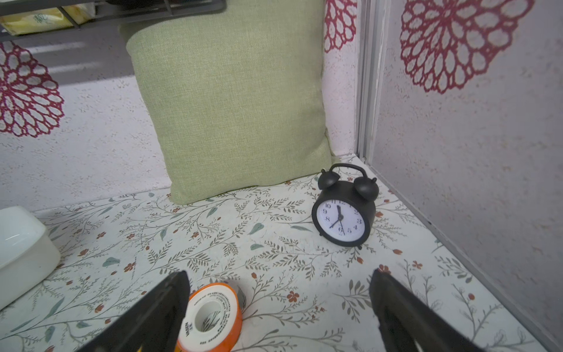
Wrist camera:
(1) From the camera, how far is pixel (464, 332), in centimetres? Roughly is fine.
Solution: I'd estimate 20 cm.
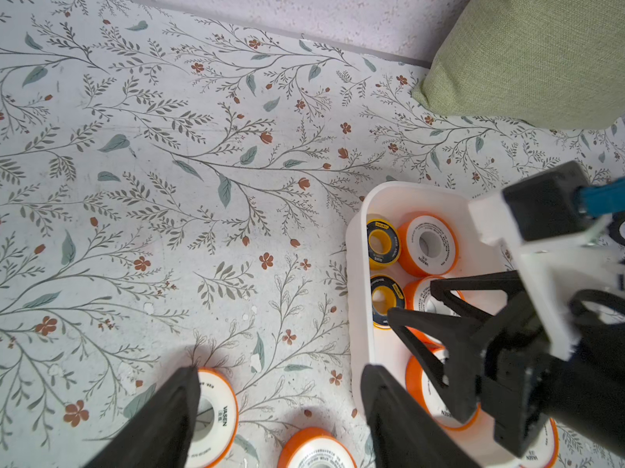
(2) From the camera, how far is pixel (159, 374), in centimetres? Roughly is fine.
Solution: I'd estimate 23 cm.
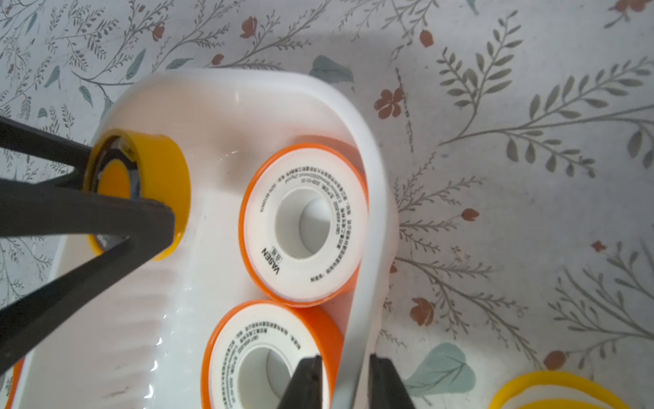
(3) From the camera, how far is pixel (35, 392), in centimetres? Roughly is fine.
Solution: I'd estimate 16 cm.
